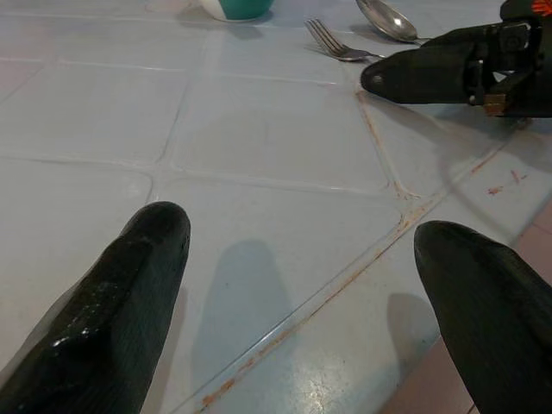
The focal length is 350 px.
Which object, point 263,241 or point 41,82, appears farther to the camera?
point 41,82

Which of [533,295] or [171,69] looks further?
[171,69]

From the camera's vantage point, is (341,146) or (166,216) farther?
(341,146)

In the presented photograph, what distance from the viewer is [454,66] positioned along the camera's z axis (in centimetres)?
18.1

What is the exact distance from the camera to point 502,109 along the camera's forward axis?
176mm

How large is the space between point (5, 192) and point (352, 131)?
171 mm

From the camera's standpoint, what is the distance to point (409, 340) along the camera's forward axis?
0.113 meters

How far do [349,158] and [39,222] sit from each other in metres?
0.142

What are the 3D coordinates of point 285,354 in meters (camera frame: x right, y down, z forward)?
(0.002, 0.045, 0.108)

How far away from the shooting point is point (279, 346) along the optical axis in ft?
0.360

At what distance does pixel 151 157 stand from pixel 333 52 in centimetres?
16.8

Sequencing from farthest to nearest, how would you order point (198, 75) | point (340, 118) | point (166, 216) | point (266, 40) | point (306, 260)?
point (266, 40), point (198, 75), point (340, 118), point (306, 260), point (166, 216)

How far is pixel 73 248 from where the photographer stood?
133mm

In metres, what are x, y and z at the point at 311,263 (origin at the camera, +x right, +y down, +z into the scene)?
(0.012, 0.021, 0.132)

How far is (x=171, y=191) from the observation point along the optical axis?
15.7 cm

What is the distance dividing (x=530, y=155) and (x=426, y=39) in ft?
0.534

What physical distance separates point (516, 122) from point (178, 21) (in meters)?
0.282

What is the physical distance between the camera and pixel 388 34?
28.9 centimetres

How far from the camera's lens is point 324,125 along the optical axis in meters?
0.199

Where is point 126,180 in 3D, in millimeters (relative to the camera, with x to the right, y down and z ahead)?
(-71, -13, 162)

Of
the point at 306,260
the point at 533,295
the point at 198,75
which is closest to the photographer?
the point at 533,295

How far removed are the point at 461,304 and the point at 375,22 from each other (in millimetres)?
278

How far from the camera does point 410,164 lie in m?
0.177
